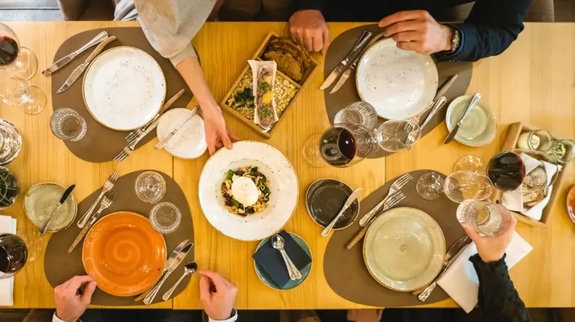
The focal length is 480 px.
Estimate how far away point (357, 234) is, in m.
1.434
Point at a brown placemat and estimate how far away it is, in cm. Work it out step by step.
Position in the image: (129, 203)
Endpoints: (45, 272), (189, 209)
Apparent size = sqrt((189 - 45)^2 + (272 - 209)^2) = 157 px
Actual size ≈ 46.3 cm
Distance from the camera = focal length * actual size / apparent size = 480 * 46.3 / 157 = 141.6 cm
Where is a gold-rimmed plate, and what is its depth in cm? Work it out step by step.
Position in the image: (404, 249)
Endpoints: (394, 290), (414, 208)
Apparent size = sqrt((414 - 394)^2 + (290 - 208)^2) = 84 px
Actual size ≈ 25.1 cm
Distance from the camera = focal length * actual size / apparent size = 480 * 25.1 / 84 = 143.4 cm
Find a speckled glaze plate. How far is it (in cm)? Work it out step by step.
Position in the image: (276, 188)
Endpoints: (202, 210), (294, 171)
Apparent size = sqrt((294 - 202)^2 + (210 - 171)^2) = 100 px
Actual size ≈ 28.7 cm
Distance from the camera = focal length * actual size / apparent size = 480 * 28.7 / 100 = 137.8 cm
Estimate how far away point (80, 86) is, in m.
1.431
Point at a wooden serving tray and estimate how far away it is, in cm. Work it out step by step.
Position in the image: (283, 76)
Endpoints: (239, 118), (304, 49)
Apparent size = sqrt((304 - 239)^2 + (118 - 49)^2) = 95 px
Actual size ≈ 27.7 cm
Distance from the camera = focal length * actual size / apparent size = 480 * 27.7 / 95 = 140.0 cm
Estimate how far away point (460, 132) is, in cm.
146.1
